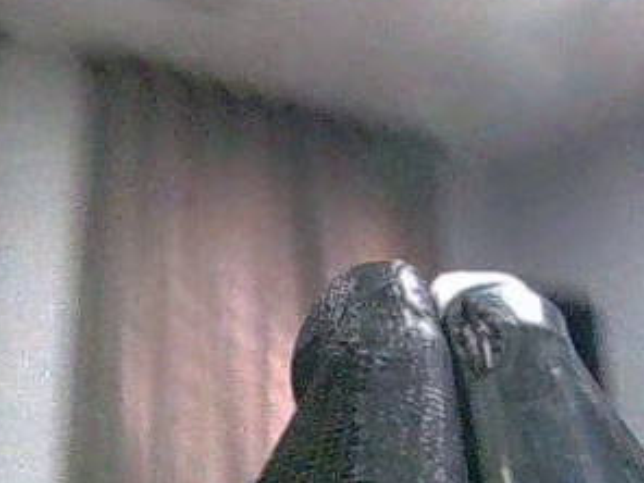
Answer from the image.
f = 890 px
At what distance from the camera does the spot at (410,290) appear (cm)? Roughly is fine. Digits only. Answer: 8
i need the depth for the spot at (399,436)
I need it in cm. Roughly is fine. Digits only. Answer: 7
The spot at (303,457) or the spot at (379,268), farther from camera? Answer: spot at (379,268)
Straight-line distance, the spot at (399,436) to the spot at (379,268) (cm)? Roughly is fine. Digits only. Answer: 3
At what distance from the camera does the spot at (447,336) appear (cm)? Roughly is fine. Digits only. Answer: 8
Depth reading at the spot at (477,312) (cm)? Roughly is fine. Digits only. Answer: 8
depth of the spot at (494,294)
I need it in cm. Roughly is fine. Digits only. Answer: 8
